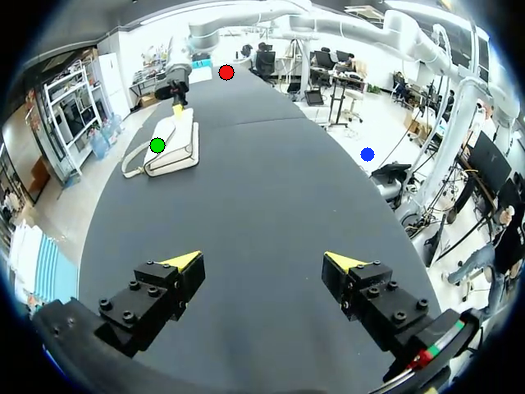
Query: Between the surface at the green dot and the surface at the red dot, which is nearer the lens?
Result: The surface at the green dot.
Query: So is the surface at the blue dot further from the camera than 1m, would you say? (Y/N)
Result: Y.
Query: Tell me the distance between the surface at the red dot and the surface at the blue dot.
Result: 1.839m.
